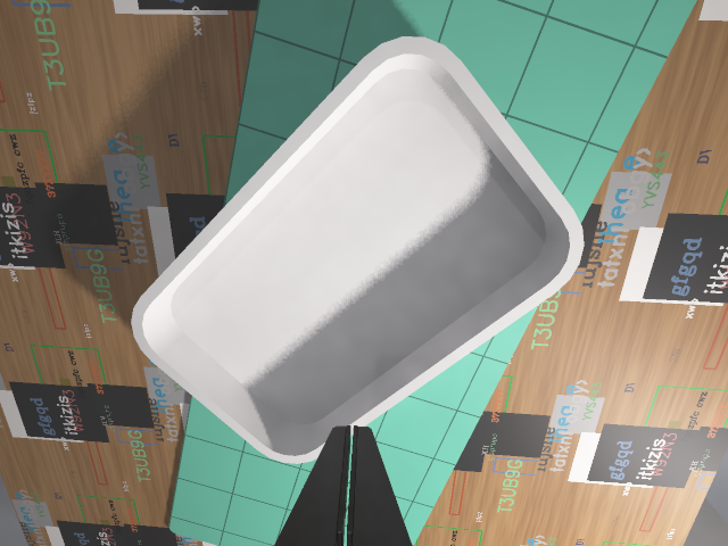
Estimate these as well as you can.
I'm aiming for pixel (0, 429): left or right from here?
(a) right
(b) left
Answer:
(b)
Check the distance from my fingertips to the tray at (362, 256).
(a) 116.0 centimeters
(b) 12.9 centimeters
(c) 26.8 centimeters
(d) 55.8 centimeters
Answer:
(b)
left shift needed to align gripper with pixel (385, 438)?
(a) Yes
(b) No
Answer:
(b)
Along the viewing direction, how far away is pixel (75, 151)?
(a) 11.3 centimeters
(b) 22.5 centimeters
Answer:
(b)
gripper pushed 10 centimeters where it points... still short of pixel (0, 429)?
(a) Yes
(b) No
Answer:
(a)
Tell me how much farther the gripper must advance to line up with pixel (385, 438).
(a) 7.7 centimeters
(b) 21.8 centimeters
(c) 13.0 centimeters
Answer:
(c)
